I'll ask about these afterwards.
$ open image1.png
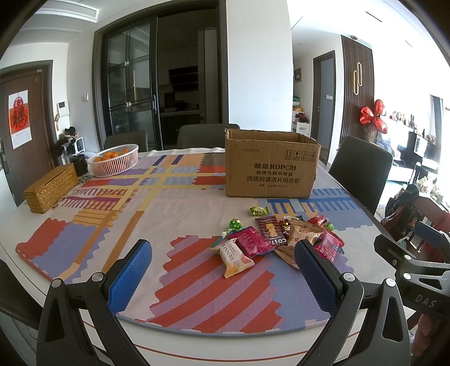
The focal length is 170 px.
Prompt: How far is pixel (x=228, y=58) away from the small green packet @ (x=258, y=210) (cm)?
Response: A string stretched from pixel (x=228, y=58) to the small green packet @ (x=258, y=210) would measure 145.0 cm.

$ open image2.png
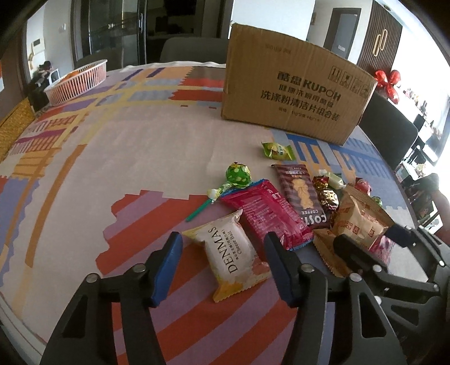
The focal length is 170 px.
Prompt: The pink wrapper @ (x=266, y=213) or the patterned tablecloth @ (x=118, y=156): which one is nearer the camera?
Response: Of the pink wrapper @ (x=266, y=213) and the patterned tablecloth @ (x=118, y=156), the shallower in depth is the pink wrapper.

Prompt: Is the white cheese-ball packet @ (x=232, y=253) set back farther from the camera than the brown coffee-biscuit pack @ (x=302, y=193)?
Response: Nope

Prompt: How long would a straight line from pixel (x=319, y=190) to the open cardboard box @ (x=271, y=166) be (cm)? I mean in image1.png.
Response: The vector from pixel (x=319, y=190) to the open cardboard box @ (x=271, y=166) has a length of 20.2 cm.

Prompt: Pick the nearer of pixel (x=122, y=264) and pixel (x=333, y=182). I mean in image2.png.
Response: Looking at pixel (x=122, y=264) and pixel (x=333, y=182), the camera sits closer to pixel (x=122, y=264).

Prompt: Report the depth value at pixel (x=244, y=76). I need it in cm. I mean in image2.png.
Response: The distance from the camera to pixel (x=244, y=76) is 18.8 cm.

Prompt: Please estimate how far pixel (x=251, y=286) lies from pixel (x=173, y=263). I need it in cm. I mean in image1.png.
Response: The distance of pixel (x=251, y=286) from pixel (x=173, y=263) is about 13.4 cm.

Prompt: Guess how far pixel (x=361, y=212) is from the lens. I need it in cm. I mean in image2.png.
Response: The estimated depth of pixel (x=361, y=212) from the camera is 11.8 cm.

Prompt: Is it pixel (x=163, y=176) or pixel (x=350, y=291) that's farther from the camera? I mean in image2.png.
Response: Of pixel (x=163, y=176) and pixel (x=350, y=291), the more distant from the viewpoint is pixel (x=163, y=176).

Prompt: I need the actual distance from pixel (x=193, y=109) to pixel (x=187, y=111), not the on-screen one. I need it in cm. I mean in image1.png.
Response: Measured in 3D, the distance from pixel (x=193, y=109) to pixel (x=187, y=111) is 13.7 cm.

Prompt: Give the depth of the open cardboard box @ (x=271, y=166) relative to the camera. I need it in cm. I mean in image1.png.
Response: The open cardboard box @ (x=271, y=166) is at a depth of 39.1 cm.

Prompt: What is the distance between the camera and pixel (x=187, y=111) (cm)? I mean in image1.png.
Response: The z-distance from the camera to pixel (x=187, y=111) is 321.8 cm.

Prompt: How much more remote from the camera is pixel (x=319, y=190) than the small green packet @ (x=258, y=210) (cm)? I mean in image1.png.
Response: Taking the small green packet @ (x=258, y=210) as the reference, pixel (x=319, y=190) is farther away by 9.5 cm.

